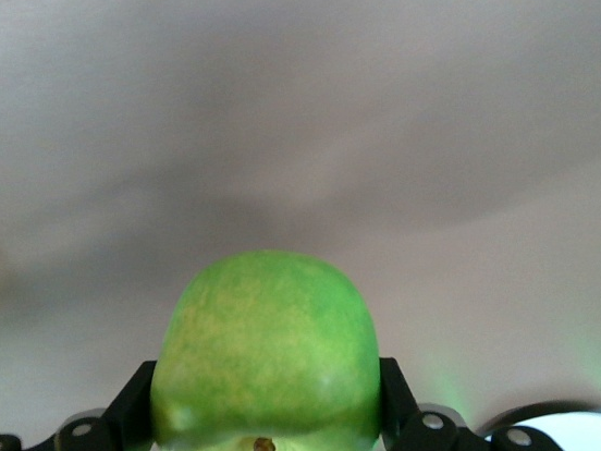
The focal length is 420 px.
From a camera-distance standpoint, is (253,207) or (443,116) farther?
(253,207)

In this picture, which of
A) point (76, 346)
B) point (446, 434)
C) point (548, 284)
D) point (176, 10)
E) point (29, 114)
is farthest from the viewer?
point (76, 346)

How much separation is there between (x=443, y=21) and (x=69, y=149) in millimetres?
199

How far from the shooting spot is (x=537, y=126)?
219 millimetres

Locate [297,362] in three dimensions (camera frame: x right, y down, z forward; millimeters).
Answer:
(-1, 38, 118)

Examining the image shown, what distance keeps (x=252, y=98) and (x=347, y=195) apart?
78 mm

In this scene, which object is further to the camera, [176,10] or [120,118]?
[120,118]

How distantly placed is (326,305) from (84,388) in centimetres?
33.2

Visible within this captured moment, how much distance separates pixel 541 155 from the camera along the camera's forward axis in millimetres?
230

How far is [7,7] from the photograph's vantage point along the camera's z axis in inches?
7.08

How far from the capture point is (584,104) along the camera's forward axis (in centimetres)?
21.1

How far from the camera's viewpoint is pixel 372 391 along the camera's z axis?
0.127 metres

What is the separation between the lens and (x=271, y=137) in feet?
0.728

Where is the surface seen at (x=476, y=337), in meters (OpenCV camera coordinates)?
(0.138, 0.088, 0.332)

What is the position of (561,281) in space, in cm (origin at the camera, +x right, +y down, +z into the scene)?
(18.2, 3.9, 29.4)

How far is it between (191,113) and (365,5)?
98 millimetres

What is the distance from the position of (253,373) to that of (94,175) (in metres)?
0.171

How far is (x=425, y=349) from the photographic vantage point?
34.0 cm

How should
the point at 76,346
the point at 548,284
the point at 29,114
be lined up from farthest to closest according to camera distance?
the point at 76,346 → the point at 548,284 → the point at 29,114

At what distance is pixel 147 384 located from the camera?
0.442 feet

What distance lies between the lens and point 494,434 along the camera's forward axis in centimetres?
10.4

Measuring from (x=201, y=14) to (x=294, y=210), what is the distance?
0.380ft

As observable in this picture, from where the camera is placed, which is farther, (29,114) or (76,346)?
(76,346)
